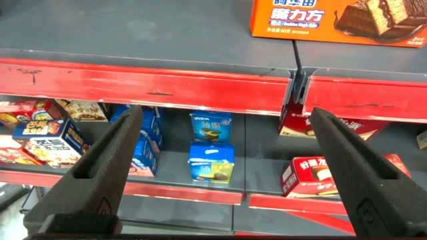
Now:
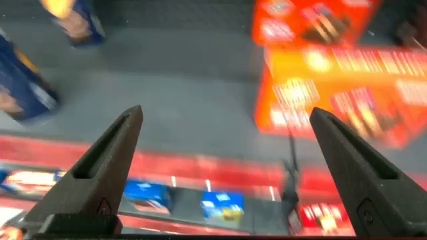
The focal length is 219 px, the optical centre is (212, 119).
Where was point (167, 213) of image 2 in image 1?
[151, 175]
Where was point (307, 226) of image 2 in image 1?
[304, 181]
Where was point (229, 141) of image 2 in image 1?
[216, 48]
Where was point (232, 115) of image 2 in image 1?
[219, 24]
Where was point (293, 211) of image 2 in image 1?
[288, 166]
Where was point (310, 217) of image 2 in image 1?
[306, 169]
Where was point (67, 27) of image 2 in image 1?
out of view
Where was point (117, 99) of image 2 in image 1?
[77, 13]
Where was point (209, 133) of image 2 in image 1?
[191, 41]
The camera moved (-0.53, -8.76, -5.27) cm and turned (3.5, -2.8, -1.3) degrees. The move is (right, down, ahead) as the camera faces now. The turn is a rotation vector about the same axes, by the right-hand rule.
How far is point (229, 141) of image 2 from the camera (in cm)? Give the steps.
In image 1: (216, 48)
Lens distortion: small
Without the rotation = (216, 48) rotated by (-3.5, 2.8, 1.3) degrees = (228, 63)
Disparity in y = 63 - 141 = -78 px
Pixels from centre = 63 - 119 = -56 px
Depth = (focal length * move down - pixels from centre * move ahead) / disparity = (219 * (-8.76) - (-56) * (-5.27)) / (-78) = (-1918.44 - 295.12) / (-78) = -2213.56 / (-78) = 28.4 cm
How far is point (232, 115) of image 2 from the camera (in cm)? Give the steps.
In image 1: (219, 24)
Lens distortion: small
Without the rotation = (219, 24) rotated by (-3.5, 2.8, 1.3) degrees = (231, 40)
Disparity in y = 40 - 115 = -75 px
Pixels from centre = 40 - 119 = -79 px
Depth = (focal length * move down - pixels from centre * move ahead) / disparity = (219 * (-8.76) - (-79) * (-5.27)) / (-75) = (-1918.44 - 416.33) / (-75) = -2334.77 / (-75) = 31.1 cm
